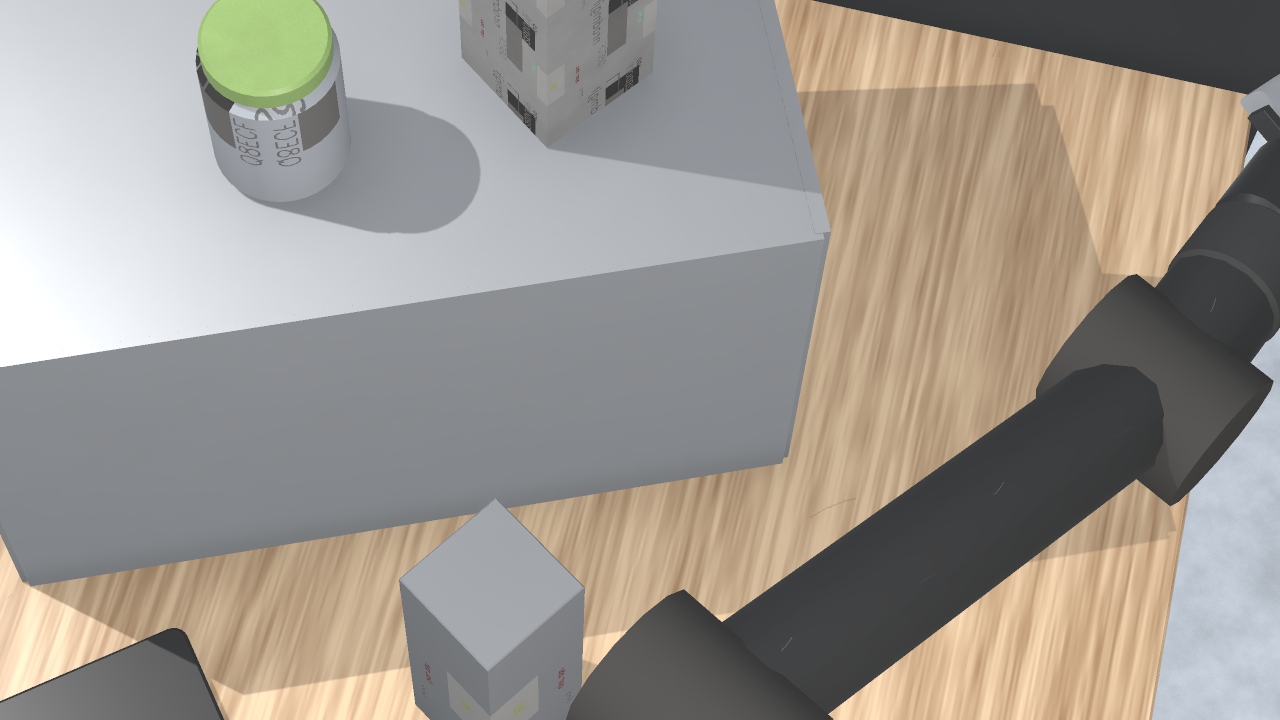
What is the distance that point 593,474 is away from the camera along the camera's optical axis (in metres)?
1.686

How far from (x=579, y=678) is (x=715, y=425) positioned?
17.0 cm

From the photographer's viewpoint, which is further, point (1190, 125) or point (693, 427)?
point (1190, 125)

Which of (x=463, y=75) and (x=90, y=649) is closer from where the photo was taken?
(x=463, y=75)

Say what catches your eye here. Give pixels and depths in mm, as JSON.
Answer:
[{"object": "jar", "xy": [273, 96], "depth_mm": 1368}]

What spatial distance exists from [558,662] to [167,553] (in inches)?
10.75

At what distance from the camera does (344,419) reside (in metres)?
1.550

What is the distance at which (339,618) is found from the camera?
1.675 m

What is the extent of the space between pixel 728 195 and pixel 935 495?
22.8cm

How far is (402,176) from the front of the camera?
4.827ft

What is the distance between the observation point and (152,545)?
165.7 cm

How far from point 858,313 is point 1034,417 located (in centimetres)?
40.7

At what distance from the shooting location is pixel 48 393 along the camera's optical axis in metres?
1.455

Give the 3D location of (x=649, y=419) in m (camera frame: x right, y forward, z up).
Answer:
(0.005, 1.628, -0.034)

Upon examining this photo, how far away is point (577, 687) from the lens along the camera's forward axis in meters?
1.608

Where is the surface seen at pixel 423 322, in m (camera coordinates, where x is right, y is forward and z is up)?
(-0.111, 1.462, 0.019)

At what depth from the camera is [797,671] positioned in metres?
1.246

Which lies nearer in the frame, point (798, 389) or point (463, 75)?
point (463, 75)
